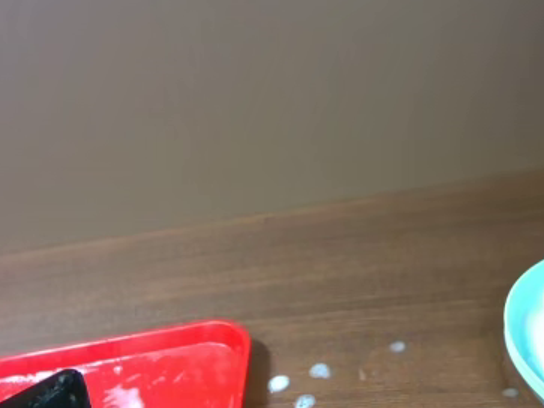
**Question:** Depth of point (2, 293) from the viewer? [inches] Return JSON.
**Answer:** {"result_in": 25.1}

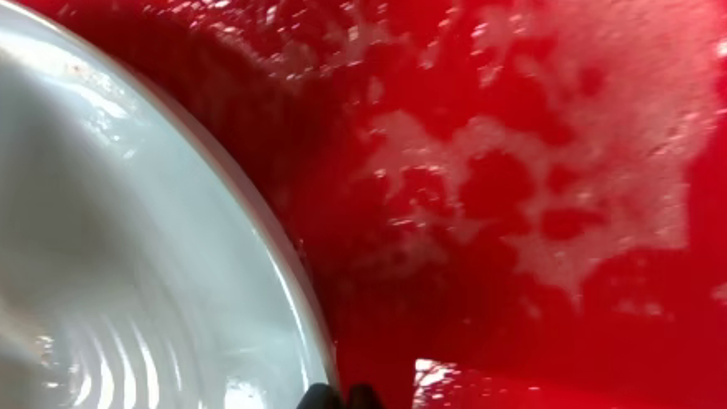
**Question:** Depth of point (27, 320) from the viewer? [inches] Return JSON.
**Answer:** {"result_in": 4.9}

